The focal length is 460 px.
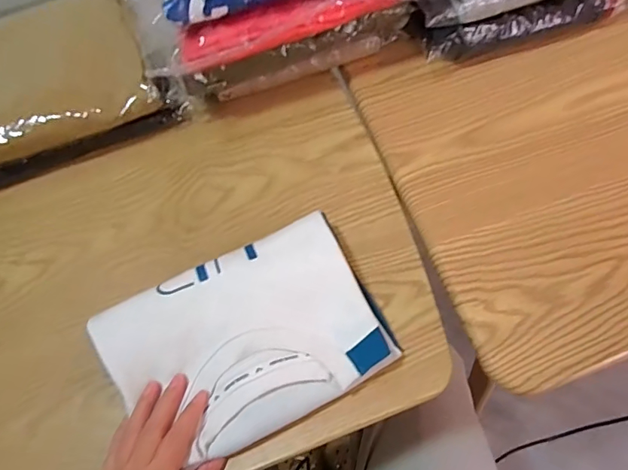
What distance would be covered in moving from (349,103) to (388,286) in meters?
0.239

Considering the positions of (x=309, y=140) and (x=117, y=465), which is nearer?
(x=117, y=465)

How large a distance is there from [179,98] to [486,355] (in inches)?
16.86

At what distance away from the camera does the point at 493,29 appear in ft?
1.698

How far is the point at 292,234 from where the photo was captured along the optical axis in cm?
43.7

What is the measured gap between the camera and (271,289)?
41.7cm

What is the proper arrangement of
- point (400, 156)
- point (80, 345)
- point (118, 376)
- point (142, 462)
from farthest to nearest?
point (400, 156) → point (80, 345) → point (118, 376) → point (142, 462)

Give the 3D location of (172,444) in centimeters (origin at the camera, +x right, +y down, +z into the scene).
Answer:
(-11.4, 17.0, 36.8)

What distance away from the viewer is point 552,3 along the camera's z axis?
1.744ft

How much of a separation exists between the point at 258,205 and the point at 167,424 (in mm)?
239

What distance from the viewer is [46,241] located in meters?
0.520

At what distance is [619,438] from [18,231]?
1201mm

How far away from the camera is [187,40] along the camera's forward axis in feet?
1.619

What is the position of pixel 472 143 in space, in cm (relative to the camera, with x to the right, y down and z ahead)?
(17.6, -10.1, 50.1)

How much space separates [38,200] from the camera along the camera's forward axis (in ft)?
1.798

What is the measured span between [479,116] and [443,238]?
0.164m

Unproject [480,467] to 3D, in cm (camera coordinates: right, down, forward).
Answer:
(21.3, 29.9, 54.0)

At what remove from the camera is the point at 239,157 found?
54.1 cm

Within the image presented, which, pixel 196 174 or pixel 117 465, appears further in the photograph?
pixel 196 174

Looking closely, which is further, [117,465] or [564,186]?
[564,186]

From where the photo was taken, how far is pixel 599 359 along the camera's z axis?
37.5cm

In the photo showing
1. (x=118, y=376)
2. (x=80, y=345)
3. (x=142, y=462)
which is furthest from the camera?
(x=80, y=345)

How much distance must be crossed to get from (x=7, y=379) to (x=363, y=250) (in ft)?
1.178
